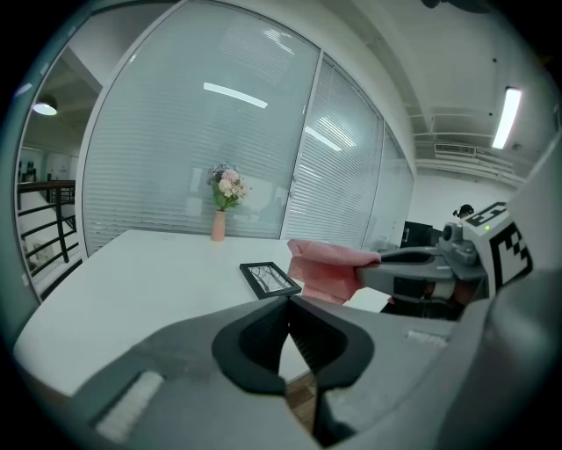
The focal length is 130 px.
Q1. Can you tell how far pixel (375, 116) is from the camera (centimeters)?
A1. 103 centimeters

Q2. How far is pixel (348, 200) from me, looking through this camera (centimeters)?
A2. 104 centimeters

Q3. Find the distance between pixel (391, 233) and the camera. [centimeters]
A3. 184 centimeters

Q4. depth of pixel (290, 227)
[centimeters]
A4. 81 centimeters

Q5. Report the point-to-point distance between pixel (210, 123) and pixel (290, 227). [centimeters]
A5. 69 centimeters

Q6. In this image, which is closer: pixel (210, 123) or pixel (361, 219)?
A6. Pixel (210, 123)

